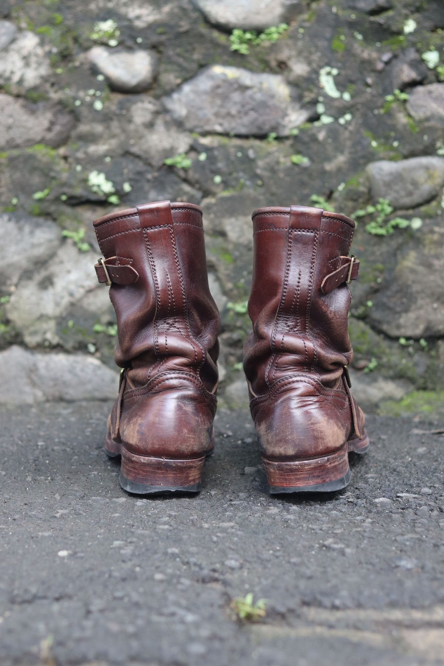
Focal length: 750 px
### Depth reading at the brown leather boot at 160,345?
71.9cm

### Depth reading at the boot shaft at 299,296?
71.2cm

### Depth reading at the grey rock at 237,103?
101.6cm

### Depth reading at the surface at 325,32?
101.4cm

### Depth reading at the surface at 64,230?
102.9cm

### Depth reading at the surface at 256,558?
58.3cm

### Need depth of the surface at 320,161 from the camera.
101.4cm

